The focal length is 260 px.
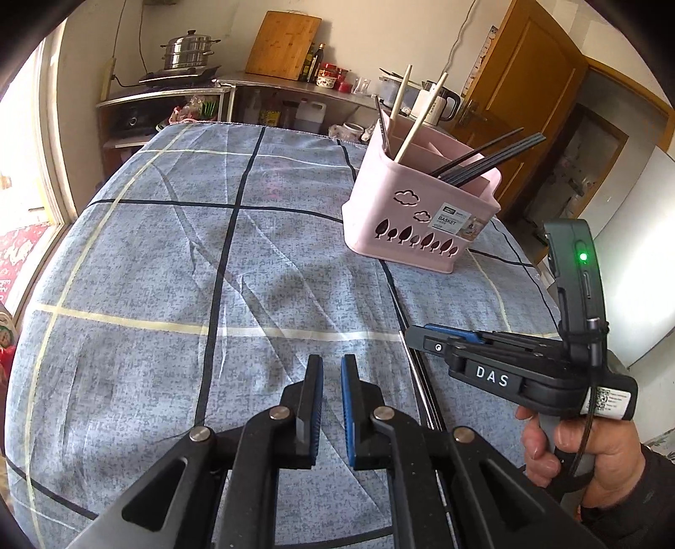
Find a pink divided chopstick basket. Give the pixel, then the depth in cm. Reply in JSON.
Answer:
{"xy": [416, 211], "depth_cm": 23.9}

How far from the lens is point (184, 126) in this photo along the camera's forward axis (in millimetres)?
377

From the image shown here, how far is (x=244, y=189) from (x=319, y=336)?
0.681 feet

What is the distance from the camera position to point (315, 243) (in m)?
0.265

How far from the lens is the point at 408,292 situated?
25.9 cm

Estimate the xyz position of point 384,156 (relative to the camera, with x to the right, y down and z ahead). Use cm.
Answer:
(4.3, -12.2, 20.2)

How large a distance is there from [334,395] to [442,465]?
0.389 ft

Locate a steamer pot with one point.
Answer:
(190,53)

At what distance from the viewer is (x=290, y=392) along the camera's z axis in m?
0.097

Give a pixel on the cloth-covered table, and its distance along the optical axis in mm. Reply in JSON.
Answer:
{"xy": [169, 275], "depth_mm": 189}

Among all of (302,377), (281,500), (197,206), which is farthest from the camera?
(197,206)

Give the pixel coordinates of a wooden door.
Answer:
(527, 106)

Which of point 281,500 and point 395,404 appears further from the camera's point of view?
point 395,404

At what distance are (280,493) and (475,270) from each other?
0.349 metres

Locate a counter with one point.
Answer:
[295,85]

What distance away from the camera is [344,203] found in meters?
0.330

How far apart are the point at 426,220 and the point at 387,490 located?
24.6cm

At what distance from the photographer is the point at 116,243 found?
7.39 inches

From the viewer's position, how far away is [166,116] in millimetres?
852

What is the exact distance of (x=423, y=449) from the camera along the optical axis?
6.1 cm

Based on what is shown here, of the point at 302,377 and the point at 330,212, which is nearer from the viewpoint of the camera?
the point at 302,377

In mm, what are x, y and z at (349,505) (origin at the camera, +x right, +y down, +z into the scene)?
(9, 136, 127)
